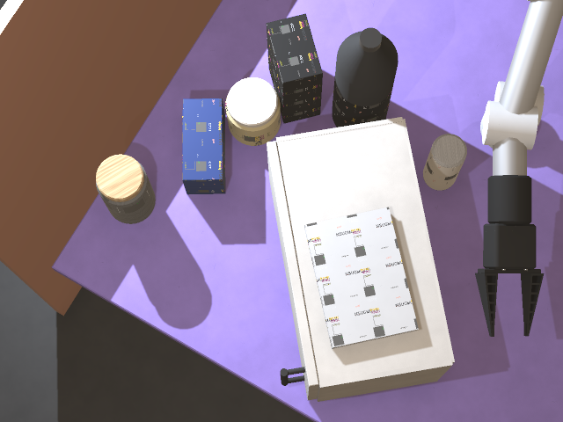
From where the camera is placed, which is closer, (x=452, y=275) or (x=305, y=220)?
(x=305, y=220)

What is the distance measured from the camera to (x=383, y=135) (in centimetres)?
175.7

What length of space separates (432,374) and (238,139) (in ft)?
1.60

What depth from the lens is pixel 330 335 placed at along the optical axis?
1673mm

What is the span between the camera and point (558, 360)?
186.7cm

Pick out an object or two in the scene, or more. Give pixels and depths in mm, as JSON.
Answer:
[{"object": "jar", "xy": [125, 189], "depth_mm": 1796}, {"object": "box", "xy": [295, 68], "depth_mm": 1793}]

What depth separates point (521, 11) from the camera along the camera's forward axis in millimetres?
2012

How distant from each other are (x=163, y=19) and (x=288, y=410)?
0.93m

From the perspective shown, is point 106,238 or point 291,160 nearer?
point 291,160

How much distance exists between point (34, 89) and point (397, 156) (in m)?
0.59

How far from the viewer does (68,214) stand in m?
2.42

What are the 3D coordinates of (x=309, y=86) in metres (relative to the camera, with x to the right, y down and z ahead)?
(0.041, -0.186, 1.829)

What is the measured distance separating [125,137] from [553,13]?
1.13m

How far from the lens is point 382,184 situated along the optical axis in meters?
1.74

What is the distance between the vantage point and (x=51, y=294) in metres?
2.60

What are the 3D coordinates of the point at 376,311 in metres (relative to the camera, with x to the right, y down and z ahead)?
(0.131, 0.138, 1.681)

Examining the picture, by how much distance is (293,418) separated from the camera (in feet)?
8.92

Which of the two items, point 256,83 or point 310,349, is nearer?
point 310,349
